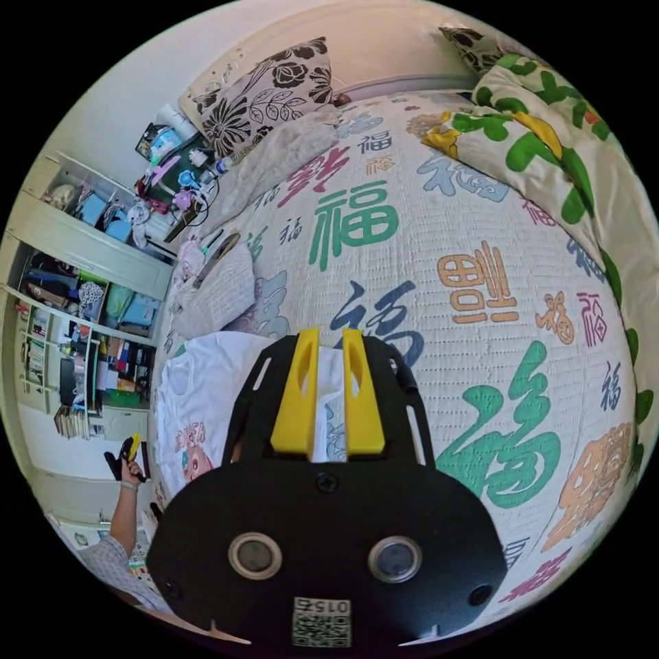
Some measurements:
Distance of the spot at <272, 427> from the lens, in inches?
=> 2.5 inches
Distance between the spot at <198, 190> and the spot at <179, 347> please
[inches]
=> 27.4 inches
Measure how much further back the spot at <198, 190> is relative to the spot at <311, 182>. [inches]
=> 10.2 inches
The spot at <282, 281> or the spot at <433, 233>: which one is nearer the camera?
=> the spot at <433, 233>
